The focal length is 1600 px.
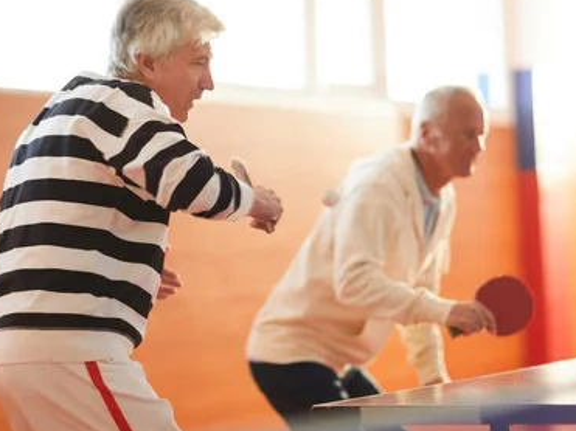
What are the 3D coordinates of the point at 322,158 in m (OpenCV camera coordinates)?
(0.13, -0.21, 5.98)

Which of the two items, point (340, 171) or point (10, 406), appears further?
point (340, 171)

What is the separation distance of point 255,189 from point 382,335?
118 centimetres

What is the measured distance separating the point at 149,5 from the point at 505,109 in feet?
15.4

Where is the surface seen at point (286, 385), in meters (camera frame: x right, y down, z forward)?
(0.00, 0.39, 3.70)

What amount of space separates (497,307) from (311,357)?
1.47ft

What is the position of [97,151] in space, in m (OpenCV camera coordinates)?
(-0.30, -0.10, 2.55)

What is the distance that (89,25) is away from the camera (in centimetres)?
490

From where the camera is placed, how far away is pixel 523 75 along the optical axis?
7.29m

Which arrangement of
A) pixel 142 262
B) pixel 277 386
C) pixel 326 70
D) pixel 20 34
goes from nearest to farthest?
pixel 142 262, pixel 277 386, pixel 20 34, pixel 326 70

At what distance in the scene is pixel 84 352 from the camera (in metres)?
2.53

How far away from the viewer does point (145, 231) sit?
8.60 ft

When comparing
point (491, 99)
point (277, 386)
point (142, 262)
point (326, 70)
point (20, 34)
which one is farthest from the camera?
point (491, 99)

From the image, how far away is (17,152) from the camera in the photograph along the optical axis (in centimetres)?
268

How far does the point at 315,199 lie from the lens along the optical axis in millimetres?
5939

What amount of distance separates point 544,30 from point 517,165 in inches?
28.7

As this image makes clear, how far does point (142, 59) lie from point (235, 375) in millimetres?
2892

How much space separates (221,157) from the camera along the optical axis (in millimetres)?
5421

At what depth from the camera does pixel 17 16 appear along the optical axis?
4651 millimetres

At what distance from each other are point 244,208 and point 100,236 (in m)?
0.25

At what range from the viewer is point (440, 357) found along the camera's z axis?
4064mm

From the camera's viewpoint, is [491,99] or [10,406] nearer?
[10,406]

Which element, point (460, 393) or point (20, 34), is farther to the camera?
point (20, 34)
